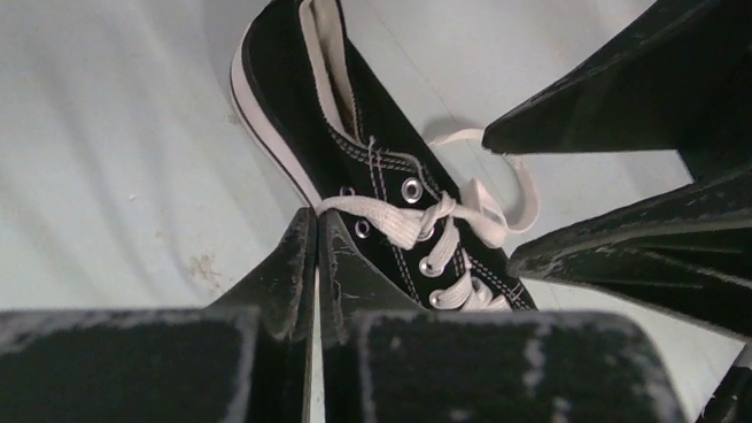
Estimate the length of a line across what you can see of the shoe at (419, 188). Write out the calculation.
Real size ≈ 18.9 cm
Edge pixels: (249, 27), (525, 289)
Size in the image = √((525 - 249)² + (289 - 27)²) = 381 px
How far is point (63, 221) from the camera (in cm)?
20.3
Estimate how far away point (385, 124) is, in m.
0.23
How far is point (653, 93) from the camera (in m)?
0.18
